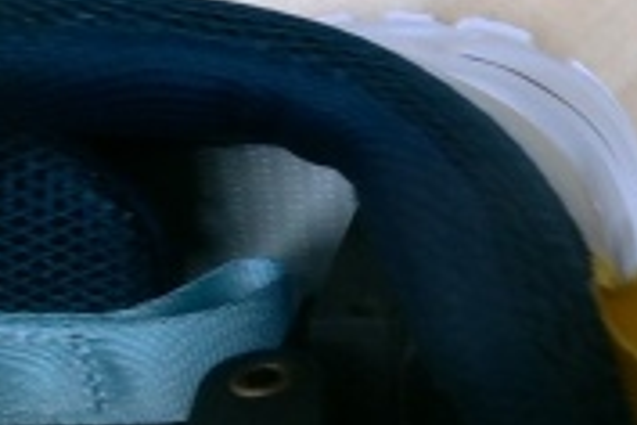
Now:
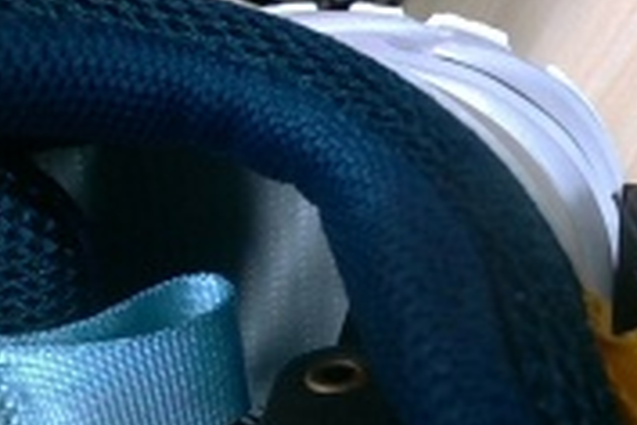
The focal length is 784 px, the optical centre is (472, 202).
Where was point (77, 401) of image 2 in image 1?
moved
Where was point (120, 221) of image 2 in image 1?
moved
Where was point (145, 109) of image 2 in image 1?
on the gripper
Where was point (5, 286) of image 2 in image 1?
moved
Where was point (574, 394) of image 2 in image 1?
on the gripper
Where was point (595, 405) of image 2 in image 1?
on the gripper
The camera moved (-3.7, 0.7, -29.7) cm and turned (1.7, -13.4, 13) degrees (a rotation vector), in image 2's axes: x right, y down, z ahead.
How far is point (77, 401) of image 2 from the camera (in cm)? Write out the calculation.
In image 1: it moved, so can't triangulate
Depth ≈ 8.5 cm
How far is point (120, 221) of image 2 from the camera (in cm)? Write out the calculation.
In image 1: it moved, so can't triangulate
Depth ≈ 9.1 cm
